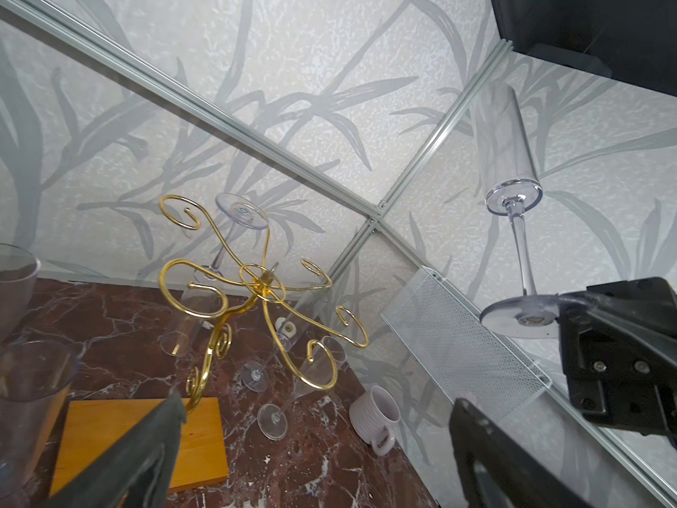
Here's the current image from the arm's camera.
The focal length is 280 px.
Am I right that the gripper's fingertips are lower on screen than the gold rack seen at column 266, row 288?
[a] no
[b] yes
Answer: b
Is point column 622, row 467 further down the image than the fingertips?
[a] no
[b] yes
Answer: b
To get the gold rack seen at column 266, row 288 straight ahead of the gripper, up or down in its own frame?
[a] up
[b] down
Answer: b
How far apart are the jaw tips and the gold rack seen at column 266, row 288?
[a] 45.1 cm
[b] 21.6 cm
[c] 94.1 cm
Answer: b
